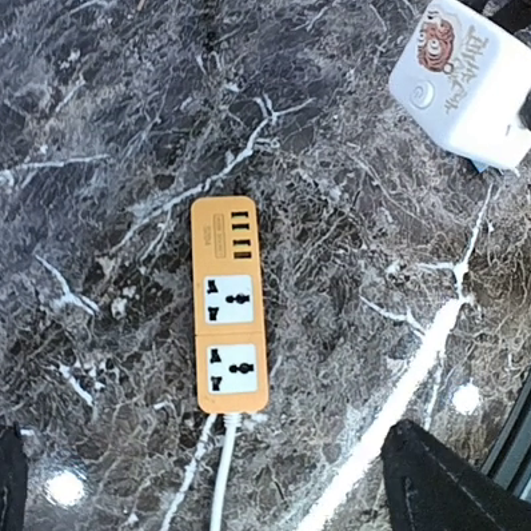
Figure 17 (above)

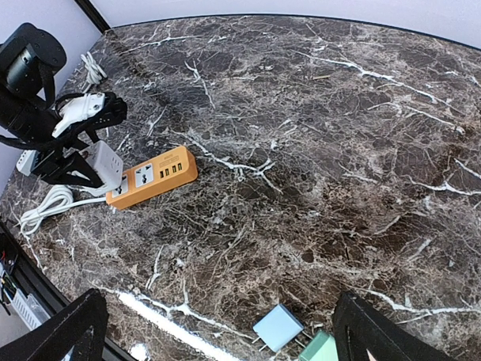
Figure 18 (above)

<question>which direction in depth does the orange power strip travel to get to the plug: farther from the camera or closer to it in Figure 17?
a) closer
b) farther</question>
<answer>a)</answer>
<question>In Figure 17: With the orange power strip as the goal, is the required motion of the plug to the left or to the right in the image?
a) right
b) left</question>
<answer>b)</answer>
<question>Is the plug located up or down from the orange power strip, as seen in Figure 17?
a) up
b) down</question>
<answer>a)</answer>
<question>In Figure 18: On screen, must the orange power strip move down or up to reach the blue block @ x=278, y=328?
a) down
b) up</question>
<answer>a)</answer>
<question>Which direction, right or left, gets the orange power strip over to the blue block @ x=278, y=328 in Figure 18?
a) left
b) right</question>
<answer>b)</answer>
